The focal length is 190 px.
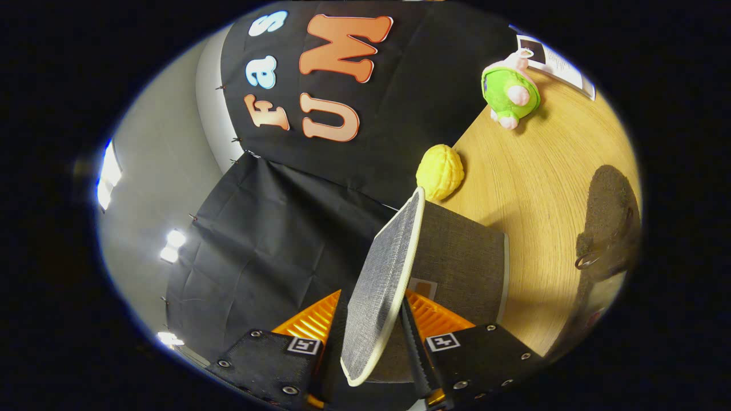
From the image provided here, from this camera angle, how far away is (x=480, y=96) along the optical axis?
1.380ft

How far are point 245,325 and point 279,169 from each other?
3.786 feet

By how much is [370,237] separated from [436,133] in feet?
2.257

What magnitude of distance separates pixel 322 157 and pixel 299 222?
1.476 ft

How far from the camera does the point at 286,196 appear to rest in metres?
1.054

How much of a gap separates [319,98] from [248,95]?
0.517m

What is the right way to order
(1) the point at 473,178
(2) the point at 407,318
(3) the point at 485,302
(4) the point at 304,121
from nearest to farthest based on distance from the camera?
(2) the point at 407,318 < (3) the point at 485,302 < (1) the point at 473,178 < (4) the point at 304,121

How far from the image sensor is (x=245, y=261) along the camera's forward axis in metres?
0.821

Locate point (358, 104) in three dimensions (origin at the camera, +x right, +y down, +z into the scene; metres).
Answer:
(-0.046, -0.502, 0.633)

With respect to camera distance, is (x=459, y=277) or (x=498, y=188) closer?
(x=459, y=277)

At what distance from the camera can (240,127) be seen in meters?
0.980

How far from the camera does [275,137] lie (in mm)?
982

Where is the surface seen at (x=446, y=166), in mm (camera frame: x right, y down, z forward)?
(193, -135, 433)

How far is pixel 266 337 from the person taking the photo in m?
0.059

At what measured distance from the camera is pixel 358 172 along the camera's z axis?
40.76 inches

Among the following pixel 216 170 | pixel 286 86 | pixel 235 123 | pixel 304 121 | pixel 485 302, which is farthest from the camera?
pixel 216 170

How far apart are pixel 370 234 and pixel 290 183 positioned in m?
0.640

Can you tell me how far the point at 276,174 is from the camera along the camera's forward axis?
113.1cm

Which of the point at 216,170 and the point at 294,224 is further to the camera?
the point at 216,170

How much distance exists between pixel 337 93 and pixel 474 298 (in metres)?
0.834

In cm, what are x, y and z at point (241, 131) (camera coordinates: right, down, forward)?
(-95.7, -69.6, 102.1)

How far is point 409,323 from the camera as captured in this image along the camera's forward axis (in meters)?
0.088
